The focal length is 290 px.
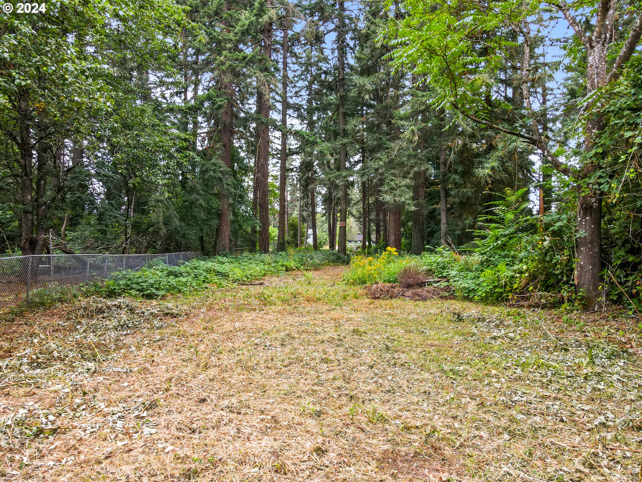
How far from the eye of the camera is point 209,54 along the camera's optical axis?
1173 cm

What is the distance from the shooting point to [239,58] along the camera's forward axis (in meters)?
11.0

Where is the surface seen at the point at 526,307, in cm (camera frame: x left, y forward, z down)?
(-364, 519, 117)

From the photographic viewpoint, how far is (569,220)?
4.86 metres

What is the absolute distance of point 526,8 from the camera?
187 inches

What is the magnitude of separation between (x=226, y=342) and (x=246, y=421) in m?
1.90

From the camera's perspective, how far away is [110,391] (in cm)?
269

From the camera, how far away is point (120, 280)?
6.42 m

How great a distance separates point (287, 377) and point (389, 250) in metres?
7.98

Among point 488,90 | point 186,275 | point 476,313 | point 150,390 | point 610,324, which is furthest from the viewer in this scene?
point 186,275

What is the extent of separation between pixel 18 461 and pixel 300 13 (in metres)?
16.0

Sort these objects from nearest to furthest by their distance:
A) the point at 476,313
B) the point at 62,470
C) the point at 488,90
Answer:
the point at 62,470 < the point at 476,313 < the point at 488,90

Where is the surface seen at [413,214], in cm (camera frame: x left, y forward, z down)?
(-459, 1458, -133)

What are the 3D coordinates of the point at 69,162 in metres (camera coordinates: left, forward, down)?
(8.99, 10.44, -2.79)

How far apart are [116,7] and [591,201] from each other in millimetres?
9136

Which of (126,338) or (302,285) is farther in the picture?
(302,285)

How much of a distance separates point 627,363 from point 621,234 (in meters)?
2.26

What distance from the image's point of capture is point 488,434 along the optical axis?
81.2 inches

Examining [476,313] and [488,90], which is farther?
[488,90]

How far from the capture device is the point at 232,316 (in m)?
5.45

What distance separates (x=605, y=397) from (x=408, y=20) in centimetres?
565

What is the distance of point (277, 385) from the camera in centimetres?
286

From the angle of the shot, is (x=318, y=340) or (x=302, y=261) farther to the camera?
(x=302, y=261)
